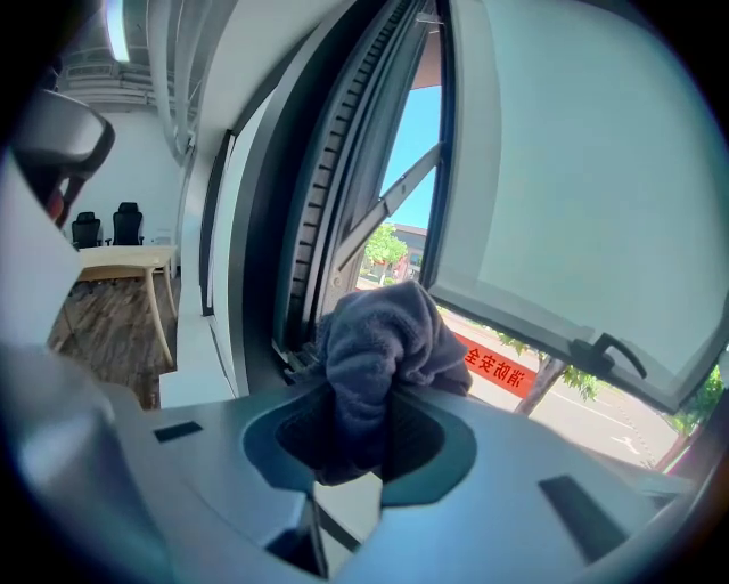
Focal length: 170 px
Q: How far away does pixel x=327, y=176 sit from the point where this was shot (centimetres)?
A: Roughly 11.1 centimetres.
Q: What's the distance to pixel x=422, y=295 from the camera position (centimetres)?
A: Roughly 9.5 centimetres.
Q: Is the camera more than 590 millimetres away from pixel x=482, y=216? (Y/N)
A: N.
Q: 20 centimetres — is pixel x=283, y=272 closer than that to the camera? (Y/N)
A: Y.
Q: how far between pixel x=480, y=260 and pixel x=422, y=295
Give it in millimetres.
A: Roughly 290 millimetres.
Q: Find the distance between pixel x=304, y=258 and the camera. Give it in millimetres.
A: Roughly 127 millimetres.
